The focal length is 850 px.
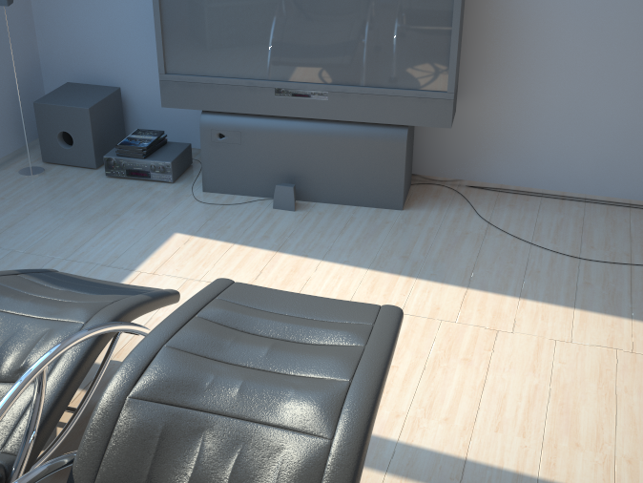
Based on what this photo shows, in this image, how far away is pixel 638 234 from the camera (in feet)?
15.1

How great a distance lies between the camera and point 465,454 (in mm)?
2981

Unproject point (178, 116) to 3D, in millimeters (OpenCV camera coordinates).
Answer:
(-942, -821, 5604)

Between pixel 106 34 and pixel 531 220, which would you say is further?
pixel 106 34

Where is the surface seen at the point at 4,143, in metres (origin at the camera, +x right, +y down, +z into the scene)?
(-2.06, -0.63, 5.49)

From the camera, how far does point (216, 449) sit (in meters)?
2.08

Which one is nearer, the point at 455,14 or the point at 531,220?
the point at 455,14

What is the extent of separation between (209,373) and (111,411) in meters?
0.27

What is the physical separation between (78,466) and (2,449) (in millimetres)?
442

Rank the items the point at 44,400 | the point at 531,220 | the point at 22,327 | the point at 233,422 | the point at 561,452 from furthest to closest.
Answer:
the point at 531,220
the point at 561,452
the point at 22,327
the point at 44,400
the point at 233,422

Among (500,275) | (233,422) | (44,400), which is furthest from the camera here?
(500,275)

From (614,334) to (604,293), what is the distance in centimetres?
37

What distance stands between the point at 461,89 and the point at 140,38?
6.80 ft

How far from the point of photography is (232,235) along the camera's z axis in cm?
457

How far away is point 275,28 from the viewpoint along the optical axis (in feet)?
15.2

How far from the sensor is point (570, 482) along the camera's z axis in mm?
2858

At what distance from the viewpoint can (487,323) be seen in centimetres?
377

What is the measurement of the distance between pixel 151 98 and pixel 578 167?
9.03 ft

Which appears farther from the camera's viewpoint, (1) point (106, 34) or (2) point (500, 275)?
(1) point (106, 34)

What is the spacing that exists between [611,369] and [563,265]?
91 cm

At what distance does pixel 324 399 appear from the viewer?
211 cm

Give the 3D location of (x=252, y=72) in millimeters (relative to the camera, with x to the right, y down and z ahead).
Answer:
(-388, -949, 4770)

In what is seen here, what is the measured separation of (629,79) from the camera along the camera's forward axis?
4.65 metres
